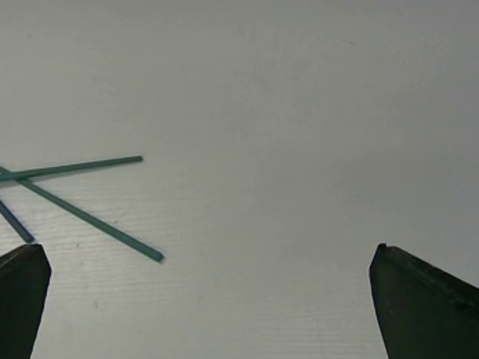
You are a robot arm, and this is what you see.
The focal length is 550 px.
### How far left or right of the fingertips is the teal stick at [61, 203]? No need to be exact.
Left: 0.12 metres.

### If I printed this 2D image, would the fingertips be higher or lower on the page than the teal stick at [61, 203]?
Lower.

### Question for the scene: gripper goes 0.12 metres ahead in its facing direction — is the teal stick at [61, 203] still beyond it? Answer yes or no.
Yes.

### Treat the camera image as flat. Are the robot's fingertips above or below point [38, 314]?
Above.

